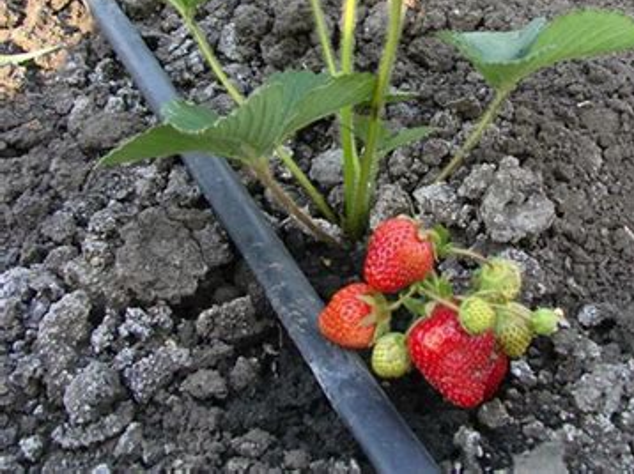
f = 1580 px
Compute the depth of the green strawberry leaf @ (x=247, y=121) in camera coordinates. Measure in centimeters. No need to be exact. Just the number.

46

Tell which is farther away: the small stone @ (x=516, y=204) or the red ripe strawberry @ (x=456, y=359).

small stone

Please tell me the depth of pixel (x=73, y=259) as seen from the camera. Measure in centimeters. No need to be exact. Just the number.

56

